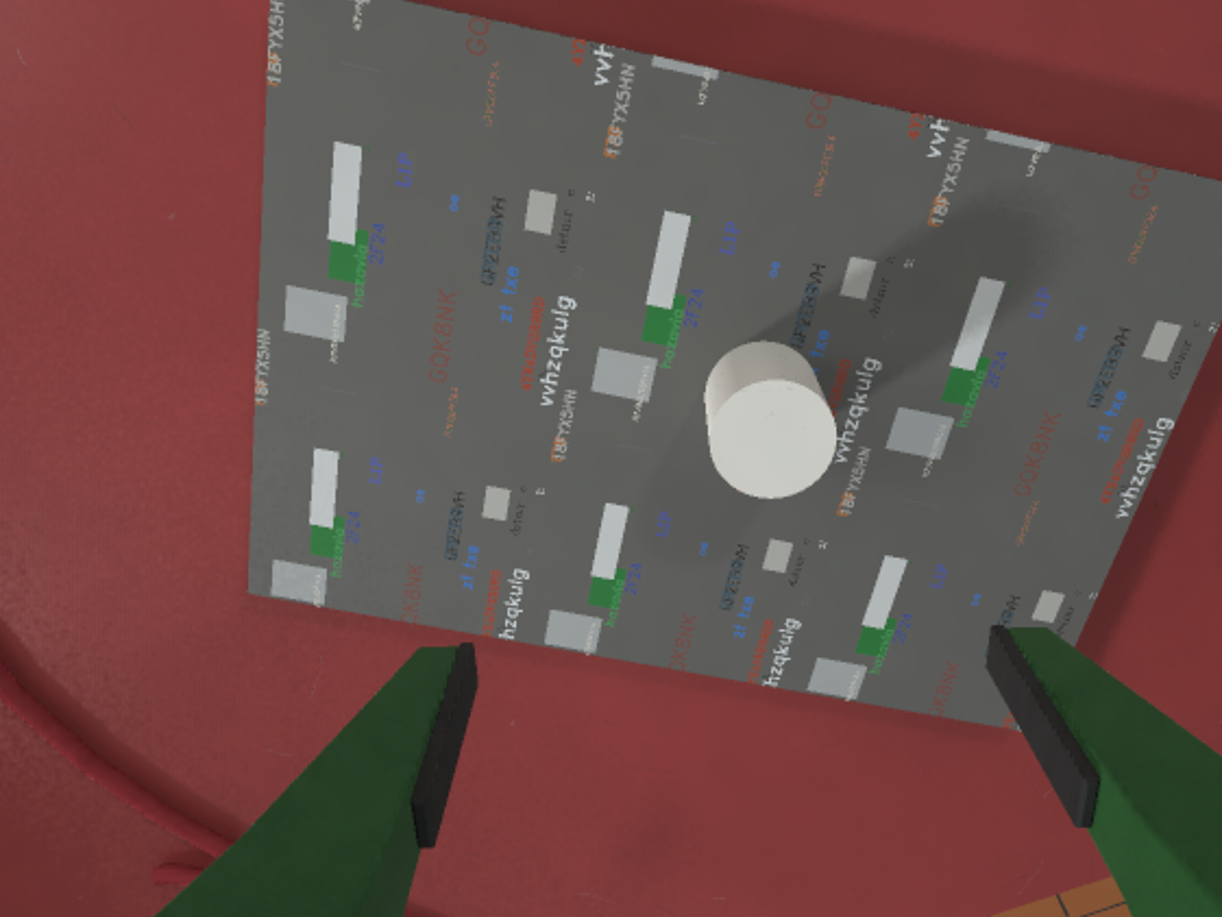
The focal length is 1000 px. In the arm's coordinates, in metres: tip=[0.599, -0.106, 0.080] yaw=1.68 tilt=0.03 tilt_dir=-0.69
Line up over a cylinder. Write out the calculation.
Cylinder: pixel (767, 421)
Going straight down, the gripper lands at: (709, 446)
Gap right in the picture ≈ 0.011 m
Gap up in the picture ≈ 0.016 m
Picture right, in the arm's axes = (cos(yaw), sin(yaw)) = (cos(1.68), sin(1.68)) = (-0.109, 0.994)
Picture up, in the arm's axes = (-sin(yaw), cos(yaw)) = (-0.994, -0.109)
Move = gap right × picture right + gap up × picture up = 0.011 × (-0.109, 0.994) + 0.016 × (-0.994, -0.109) = (-0.017, 0.009) m
Target = tip + move = (0.599, -0.106) + (-0.017, 0.009) = (0.582, -0.097) m
Distance to move = √((-0.017)² + 0.009²) = 0.019 m
Already lined up (within 0.02 m)? 0.019 < 0.02, so yes
